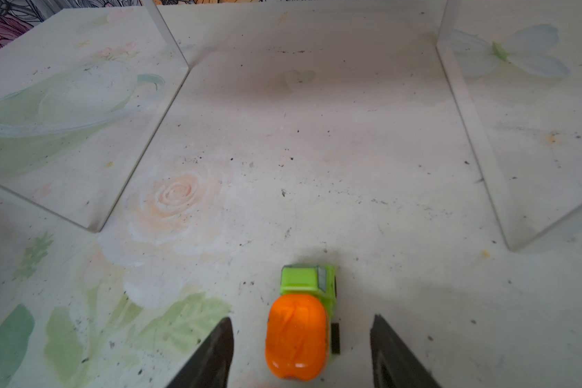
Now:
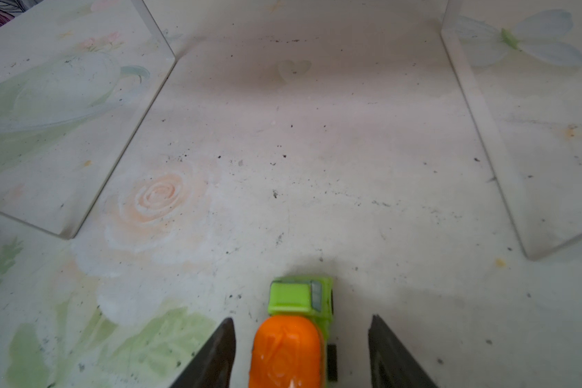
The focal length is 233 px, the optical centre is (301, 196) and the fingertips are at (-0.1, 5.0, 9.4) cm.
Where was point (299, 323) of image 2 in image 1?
[307, 299]
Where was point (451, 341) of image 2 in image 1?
[440, 321]
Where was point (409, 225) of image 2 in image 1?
[405, 221]
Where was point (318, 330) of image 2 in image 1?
[324, 308]
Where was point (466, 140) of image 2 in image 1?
[457, 145]
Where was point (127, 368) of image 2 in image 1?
[153, 345]
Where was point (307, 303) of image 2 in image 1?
[314, 284]
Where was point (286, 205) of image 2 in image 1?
[293, 203]
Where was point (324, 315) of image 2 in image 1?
[329, 296]
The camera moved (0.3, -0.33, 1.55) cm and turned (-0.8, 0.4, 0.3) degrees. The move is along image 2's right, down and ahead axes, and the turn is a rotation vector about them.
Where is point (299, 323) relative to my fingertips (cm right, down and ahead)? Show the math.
In image 1: (307, 299)
Lens distortion: small
Corrected for the turn = (307, 299) rotated by (0.8, -0.4, -0.3) degrees = (306, 295)
Disparity in y = 295 - 323 = -28 px
Pixels from centre = 295 - 196 = 99 px
Depth = (focal length × move down - pixels from centre × move ahead) / disparity = (233 × (-0.33) - 99 × 1.55) / (-28) = (-76.89 - 153.45) / (-28) = -230.34 / (-28) = 8.2 cm
Right of the camera ≈ -0.1 cm
Down from the camera ≈ 4.1 cm
Offset = (right, down, depth) - fingertips = (-0.1, 4.1, 8.2) - (-0.1, 5.0, 9.4) = (0.0, -0.9, -1.2) cm
Would closing now pinch that exact spot? maybe
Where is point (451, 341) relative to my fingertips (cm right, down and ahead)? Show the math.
In image 1: (440, 321)
Lens distortion: small
Corrected for the turn = (440, 321) rotated by (0.8, -0.4, -0.3) degrees = (437, 316)
Disparity in y = 316 - 341 = -25 px
Pixels from centre = 316 - 196 = 120 px
Depth = (focal length × move down - pixels from centre × move ahead) / disparity = (233 × (-0.33) - 120 × 1.55) / (-25) = (-76.89 - 186) / (-25) = -262.89 / (-25) = 10.5 cm
Right of the camera ≈ 6.8 cm
Down from the camera ≈ 6.1 cm
Offset = (right, down, depth) - fingertips = (6.8, 6.1, 10.5) - (-0.1, 5.0, 9.4) = (6.9, 1.1, 1.1) cm
Would closing now pinch that exact spot? no
